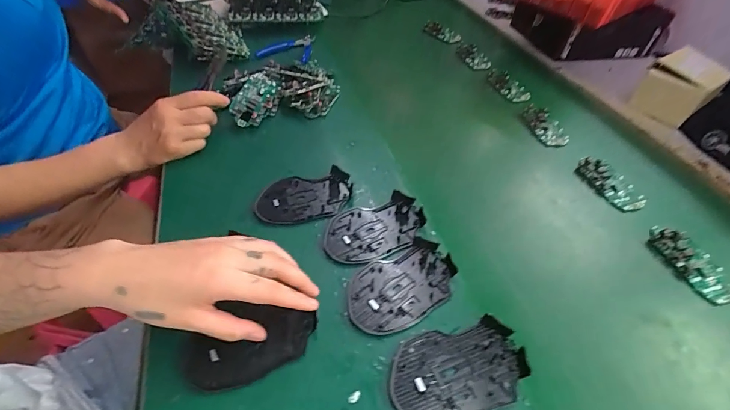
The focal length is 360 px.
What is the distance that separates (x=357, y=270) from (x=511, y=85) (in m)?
0.481

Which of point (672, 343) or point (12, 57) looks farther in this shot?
point (12, 57)

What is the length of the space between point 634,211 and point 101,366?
0.671 metres

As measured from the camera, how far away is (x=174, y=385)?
293 mm

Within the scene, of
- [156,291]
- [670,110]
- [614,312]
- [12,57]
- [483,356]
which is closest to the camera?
[156,291]

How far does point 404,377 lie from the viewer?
29.9 centimetres

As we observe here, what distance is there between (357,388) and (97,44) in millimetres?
1405

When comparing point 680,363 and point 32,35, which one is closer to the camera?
point 680,363

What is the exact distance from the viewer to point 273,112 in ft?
1.799

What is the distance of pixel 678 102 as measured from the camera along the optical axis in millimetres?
551

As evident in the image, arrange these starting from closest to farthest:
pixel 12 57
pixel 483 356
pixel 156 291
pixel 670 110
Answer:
pixel 156 291 → pixel 483 356 → pixel 12 57 → pixel 670 110

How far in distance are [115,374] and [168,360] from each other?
171 millimetres

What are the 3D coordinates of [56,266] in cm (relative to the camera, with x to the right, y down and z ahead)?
(-23.0, 4.6, 26.6)

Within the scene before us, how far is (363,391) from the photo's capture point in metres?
0.293

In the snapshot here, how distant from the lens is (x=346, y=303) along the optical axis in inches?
13.56

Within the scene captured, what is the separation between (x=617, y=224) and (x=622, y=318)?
13.8 cm

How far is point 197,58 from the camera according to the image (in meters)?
0.637

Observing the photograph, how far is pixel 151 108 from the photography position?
461mm

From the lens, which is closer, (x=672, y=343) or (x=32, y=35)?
(x=672, y=343)

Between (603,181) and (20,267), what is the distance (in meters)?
0.618

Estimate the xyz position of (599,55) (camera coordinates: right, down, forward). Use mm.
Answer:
(481, -308, 733)

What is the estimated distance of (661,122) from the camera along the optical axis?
1.888 ft

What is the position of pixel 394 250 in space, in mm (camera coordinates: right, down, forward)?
(31, 49, 385)
